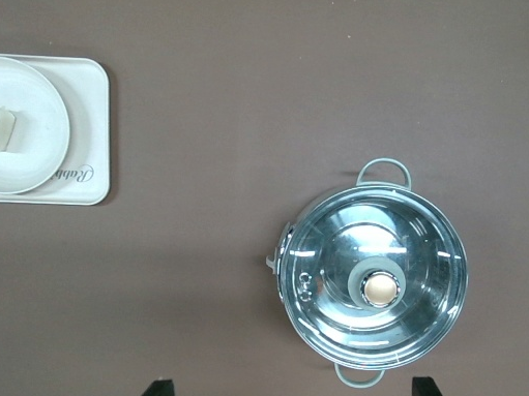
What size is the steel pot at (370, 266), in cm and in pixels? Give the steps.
Real size ≈ 24.6 cm
Edge pixels: (318, 199), (427, 352)
Size in pixels = √((427 − 318)² + (352 − 199)²) = 188 px
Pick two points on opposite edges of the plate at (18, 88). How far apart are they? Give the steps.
Real size ≈ 18.7 cm
Edge pixels: (28, 65), (28, 190)
Size in pixels = 190 − 65 = 125 px
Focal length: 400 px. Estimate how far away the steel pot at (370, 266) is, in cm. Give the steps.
Depth = focal length × real size ÷ size in pixels = 400 × 24.6 ÷ 188 = 52.3 cm
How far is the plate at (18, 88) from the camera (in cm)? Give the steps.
Depth = focal length × real size ÷ size in pixels = 400 × 18.7 ÷ 125 = 59.8 cm
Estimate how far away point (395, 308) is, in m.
0.579
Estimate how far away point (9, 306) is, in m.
0.638
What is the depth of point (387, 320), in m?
0.578
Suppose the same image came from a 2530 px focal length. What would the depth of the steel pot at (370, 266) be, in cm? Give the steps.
Depth = focal length × real size ÷ size in pixels = 2530 × 24.6 ÷ 188 = 331.1 cm
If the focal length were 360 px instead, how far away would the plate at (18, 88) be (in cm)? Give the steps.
Depth = focal length × real size ÷ size in pixels = 360 × 18.7 ÷ 125 = 53.9 cm
